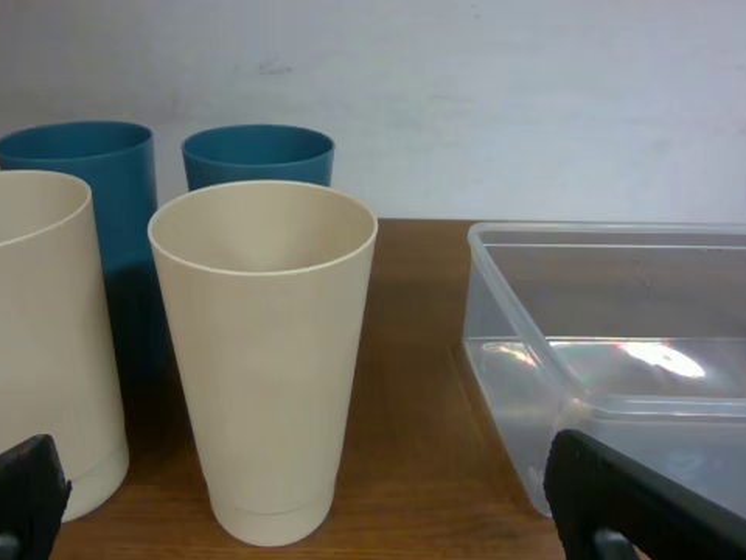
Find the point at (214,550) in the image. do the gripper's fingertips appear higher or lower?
higher
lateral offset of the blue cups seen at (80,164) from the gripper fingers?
12.3 cm left
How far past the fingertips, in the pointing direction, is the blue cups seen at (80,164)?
19.7 cm
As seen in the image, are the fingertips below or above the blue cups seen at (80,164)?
below
